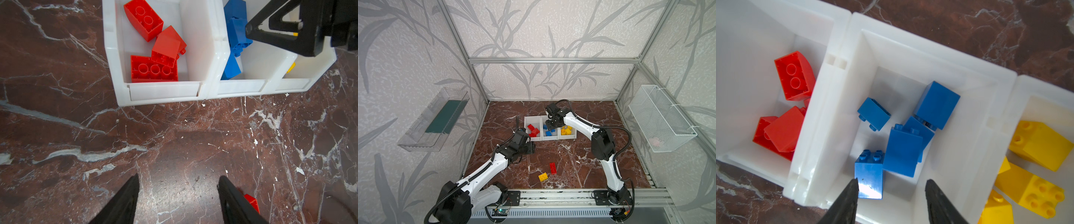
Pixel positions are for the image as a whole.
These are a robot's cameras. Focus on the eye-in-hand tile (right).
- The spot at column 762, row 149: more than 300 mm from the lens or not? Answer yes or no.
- no
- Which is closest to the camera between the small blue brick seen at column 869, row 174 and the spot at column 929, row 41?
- The spot at column 929, row 41 is closest.
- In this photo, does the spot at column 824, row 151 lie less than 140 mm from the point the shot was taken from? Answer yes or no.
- yes
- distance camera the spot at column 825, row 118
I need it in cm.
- Approximately 9.4 cm.
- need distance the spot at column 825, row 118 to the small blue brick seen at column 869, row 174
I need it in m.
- Around 0.079 m.
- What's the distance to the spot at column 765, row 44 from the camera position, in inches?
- 5.5 in, roughly.
